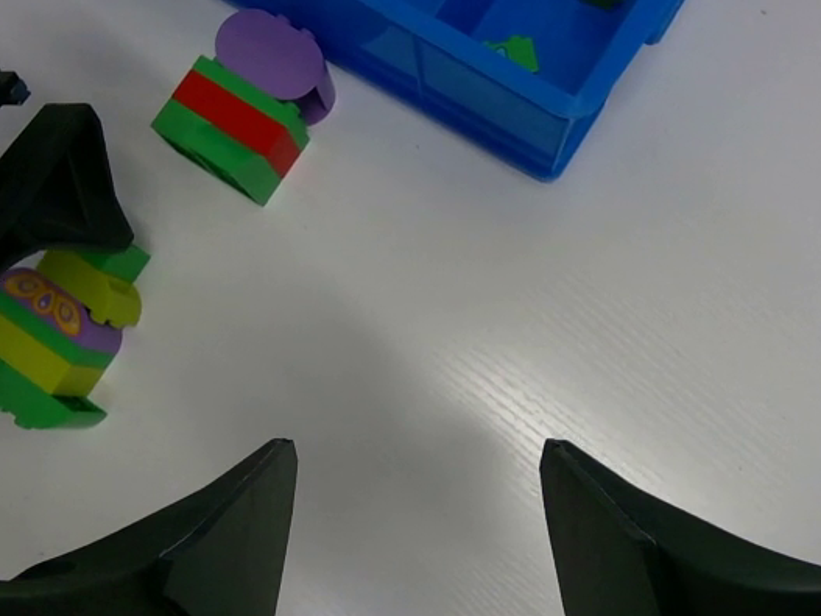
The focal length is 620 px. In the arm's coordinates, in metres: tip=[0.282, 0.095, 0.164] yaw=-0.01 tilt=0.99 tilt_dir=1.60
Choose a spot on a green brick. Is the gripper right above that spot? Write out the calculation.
Green brick: at (204, 144)
Where the gripper would land: (444, 452)
Gap right in the image ≈ -0.117 m
Gap up in the image ≈ 0.155 m
Image right, in the arm's axes = (cos(yaw), sin(yaw)) = (cos(-0.01), sin(-0.01)) = (1.000, -0.010)
Image up, in the arm's axes = (-sin(yaw), cos(yaw)) = (0.010, 1.000)
Move = gap right × image right + gap up × image up = -0.117 × (1.000, -0.010) + 0.155 × (0.010, 1.000) = (-0.115, 0.156) m
Target = tip + move = (0.282, 0.095) + (-0.115, 0.156) = (0.167, 0.251) m
Distance to move = √((-0.115)² + 0.156²) = 0.194 m
Lined up (within 0.02 m)? 0.194 ≥ 0.02, so no
